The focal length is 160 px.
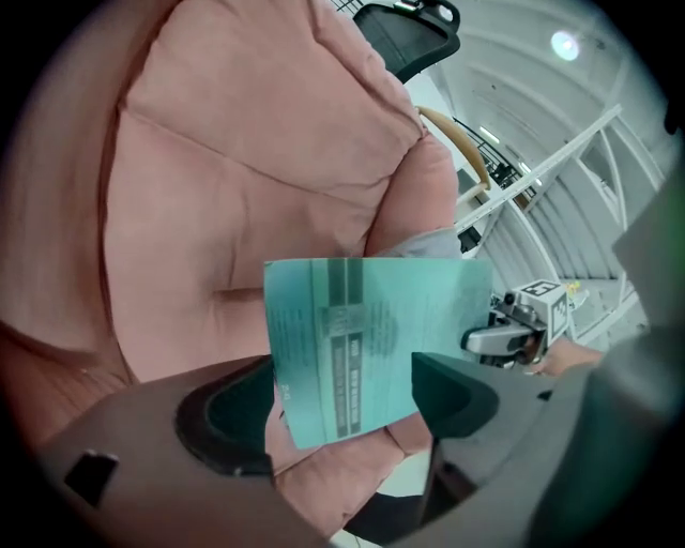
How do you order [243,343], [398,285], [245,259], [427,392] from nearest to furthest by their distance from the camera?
[427,392] < [398,285] < [245,259] < [243,343]

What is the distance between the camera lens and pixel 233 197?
0.432ft

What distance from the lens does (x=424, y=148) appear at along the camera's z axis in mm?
252

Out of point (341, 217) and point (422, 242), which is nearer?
point (341, 217)

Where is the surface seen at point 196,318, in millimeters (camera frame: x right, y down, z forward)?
(-160, 49, 136)

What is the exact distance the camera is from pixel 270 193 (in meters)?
0.160

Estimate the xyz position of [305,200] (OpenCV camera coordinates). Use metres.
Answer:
(-0.050, -0.095, 0.196)

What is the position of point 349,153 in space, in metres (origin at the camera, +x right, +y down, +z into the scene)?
(0.006, -0.144, 0.168)

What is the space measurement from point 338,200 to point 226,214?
0.147 meters

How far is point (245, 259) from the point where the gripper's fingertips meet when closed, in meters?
0.153

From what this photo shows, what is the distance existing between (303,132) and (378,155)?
0.117m

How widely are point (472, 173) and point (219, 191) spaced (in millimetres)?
5136

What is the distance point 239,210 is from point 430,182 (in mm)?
319

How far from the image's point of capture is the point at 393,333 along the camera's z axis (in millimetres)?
119

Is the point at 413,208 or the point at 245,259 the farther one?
the point at 413,208

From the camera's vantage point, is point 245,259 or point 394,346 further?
point 245,259

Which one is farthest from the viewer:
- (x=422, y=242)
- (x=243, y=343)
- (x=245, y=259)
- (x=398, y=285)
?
(x=422, y=242)

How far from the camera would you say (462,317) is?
0.493ft

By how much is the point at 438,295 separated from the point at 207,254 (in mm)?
222

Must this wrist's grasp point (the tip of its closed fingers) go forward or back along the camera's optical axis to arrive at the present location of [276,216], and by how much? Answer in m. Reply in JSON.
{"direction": "forward", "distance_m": 0.068}

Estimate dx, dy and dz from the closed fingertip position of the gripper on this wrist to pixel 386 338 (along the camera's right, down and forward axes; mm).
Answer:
(24, -4, 6)

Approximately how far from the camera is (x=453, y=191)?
0.286 metres

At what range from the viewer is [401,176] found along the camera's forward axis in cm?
26.8

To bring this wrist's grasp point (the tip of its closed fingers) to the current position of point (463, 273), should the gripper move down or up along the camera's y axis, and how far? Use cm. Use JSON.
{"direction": "up", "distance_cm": 5.4}

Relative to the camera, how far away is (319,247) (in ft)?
0.775

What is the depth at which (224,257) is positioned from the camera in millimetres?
147

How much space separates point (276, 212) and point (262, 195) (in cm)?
2.6
